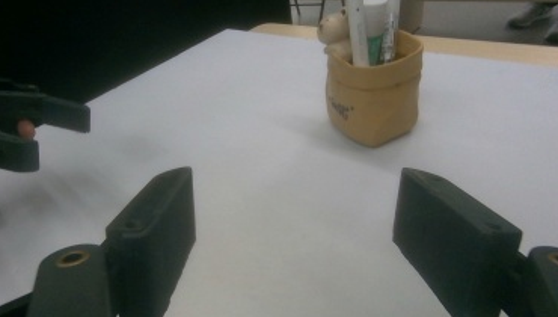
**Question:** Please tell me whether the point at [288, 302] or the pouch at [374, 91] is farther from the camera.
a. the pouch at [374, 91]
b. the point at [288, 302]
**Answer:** a

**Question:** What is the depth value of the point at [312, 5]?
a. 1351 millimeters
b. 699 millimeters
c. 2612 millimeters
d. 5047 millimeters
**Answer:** c

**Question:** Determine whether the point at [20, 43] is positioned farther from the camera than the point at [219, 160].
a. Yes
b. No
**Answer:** a

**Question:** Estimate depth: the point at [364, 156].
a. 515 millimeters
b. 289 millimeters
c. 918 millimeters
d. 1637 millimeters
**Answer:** b

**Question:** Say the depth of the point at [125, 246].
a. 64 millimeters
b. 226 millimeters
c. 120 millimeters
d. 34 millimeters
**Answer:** a

